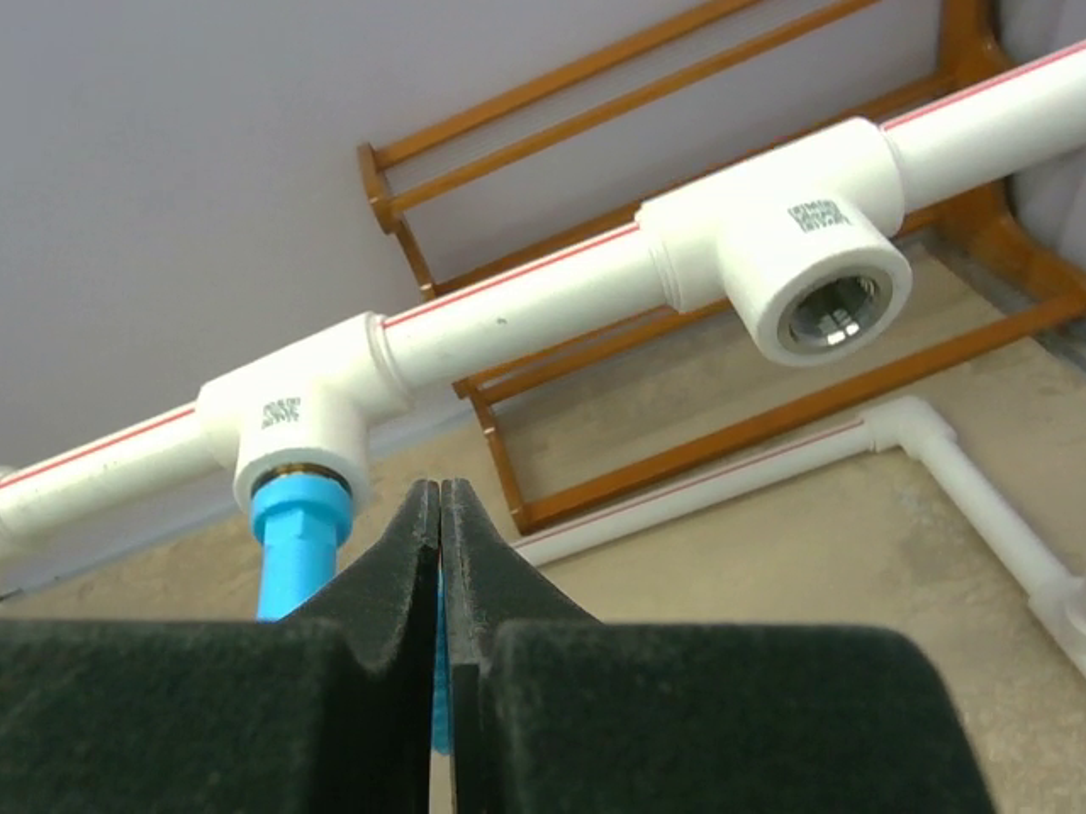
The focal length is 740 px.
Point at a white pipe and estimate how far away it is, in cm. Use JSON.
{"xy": [1002, 126], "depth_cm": 18.1}
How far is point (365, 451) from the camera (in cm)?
21.0
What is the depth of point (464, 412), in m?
0.778
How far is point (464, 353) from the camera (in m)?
0.217
